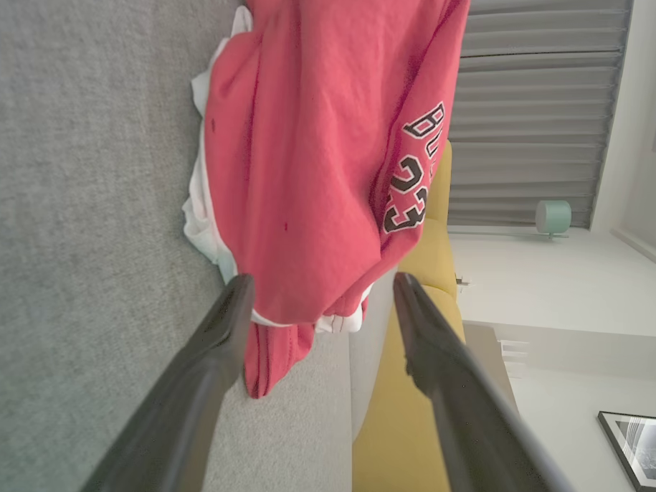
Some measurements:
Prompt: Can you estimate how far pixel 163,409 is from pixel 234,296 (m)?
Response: ~0.036 metres

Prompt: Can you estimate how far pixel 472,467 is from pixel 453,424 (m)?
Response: ~0.009 metres

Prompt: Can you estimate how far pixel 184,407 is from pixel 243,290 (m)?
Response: ~0.039 metres

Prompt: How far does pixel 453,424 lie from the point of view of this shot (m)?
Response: ~0.066 metres

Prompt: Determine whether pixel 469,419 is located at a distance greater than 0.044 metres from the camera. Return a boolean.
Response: true

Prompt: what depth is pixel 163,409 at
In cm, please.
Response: ~6.0 centimetres

